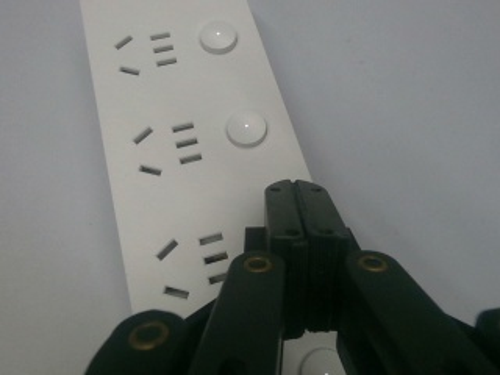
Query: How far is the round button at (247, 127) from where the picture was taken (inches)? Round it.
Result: 5
